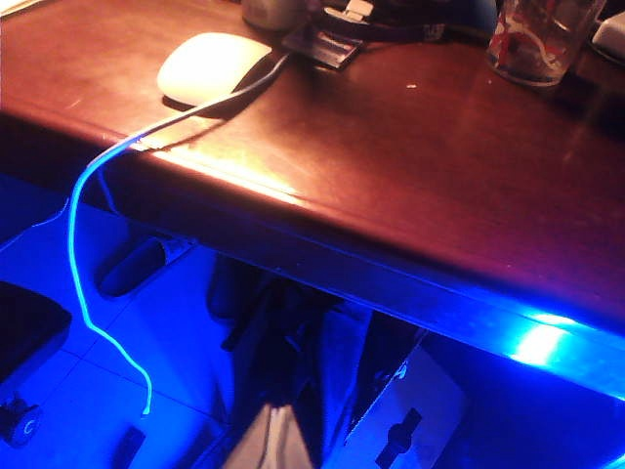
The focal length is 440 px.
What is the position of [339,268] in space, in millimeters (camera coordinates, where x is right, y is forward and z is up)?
(11, 273, -20)

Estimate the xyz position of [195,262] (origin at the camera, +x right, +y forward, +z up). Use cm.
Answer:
(-35.2, 124.8, -7.5)

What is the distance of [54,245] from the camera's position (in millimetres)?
1225

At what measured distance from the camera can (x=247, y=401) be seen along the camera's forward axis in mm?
997

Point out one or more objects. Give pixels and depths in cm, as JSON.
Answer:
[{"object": "white mouse", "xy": [211, 66], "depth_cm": 33.3}]

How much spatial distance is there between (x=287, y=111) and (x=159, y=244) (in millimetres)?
974

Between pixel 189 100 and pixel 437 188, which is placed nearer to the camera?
pixel 437 188

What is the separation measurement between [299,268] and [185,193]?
0.09 m

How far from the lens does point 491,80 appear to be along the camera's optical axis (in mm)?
408

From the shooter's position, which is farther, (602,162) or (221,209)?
(602,162)

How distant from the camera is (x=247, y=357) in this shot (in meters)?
1.07

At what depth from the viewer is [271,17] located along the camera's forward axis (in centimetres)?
41.6

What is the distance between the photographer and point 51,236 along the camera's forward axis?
124.2 cm

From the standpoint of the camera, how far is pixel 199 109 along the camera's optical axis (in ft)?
0.98

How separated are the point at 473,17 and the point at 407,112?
22.1 cm

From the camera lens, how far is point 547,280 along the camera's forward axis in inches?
9.62

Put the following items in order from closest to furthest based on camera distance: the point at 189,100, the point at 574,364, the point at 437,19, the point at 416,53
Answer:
the point at 574,364, the point at 189,100, the point at 416,53, the point at 437,19

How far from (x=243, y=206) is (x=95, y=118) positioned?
121mm
